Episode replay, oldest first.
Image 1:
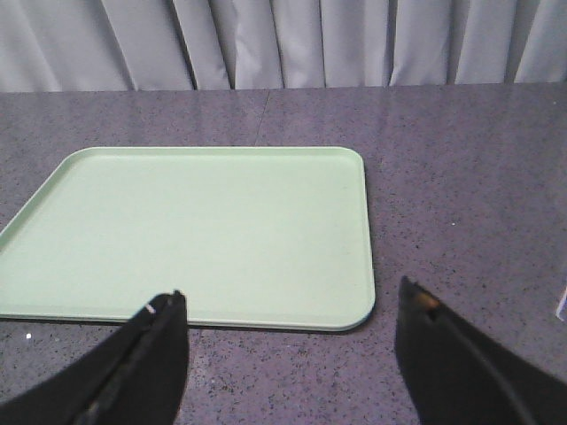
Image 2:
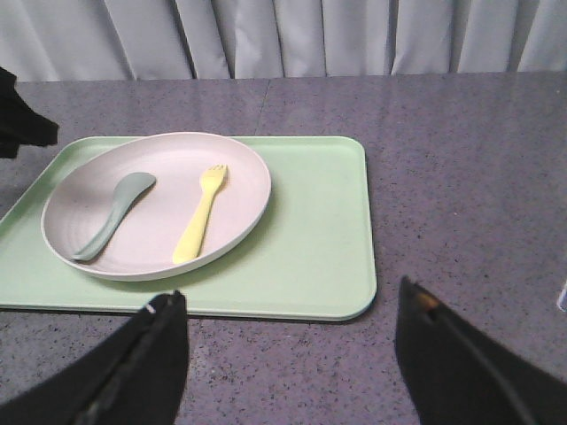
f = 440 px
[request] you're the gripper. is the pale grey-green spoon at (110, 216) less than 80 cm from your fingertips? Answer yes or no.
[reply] yes
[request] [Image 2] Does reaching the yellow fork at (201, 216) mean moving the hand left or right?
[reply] Relative to my fingers, the yellow fork at (201, 216) is on my left.
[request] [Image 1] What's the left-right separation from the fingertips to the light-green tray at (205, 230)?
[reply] Compared with the fingertips, the light-green tray at (205, 230) sits off to the side by 8.3 cm to the left.
